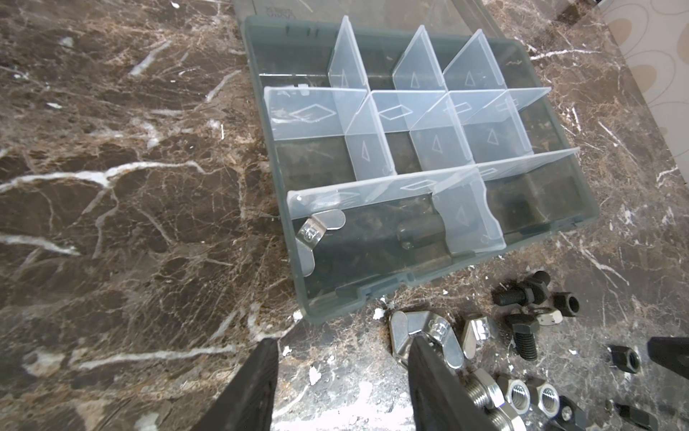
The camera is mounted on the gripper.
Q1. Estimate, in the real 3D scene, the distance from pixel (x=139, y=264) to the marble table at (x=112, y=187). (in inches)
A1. 2.1 in

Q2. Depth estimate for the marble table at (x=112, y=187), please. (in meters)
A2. 0.160 m

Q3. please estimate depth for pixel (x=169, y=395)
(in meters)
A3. 0.143 m

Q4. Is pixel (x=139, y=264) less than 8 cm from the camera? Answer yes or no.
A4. No

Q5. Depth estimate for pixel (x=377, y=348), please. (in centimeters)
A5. 18.7 cm

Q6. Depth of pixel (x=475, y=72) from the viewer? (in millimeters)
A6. 245 mm

